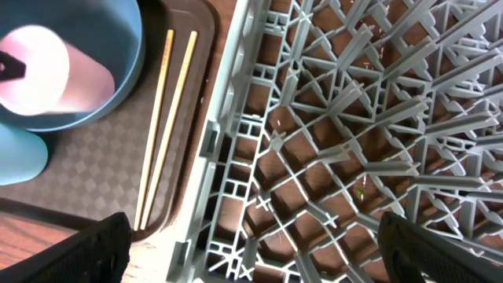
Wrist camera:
can u tell if the dishwasher rack at (x=354, y=119) is left or right of gripper
Answer:
Right.
From the tips of the fingers, how far forward along the approach axis is the dishwasher rack at (x=354, y=119), in inches?
Answer:
About 7.5 inches.
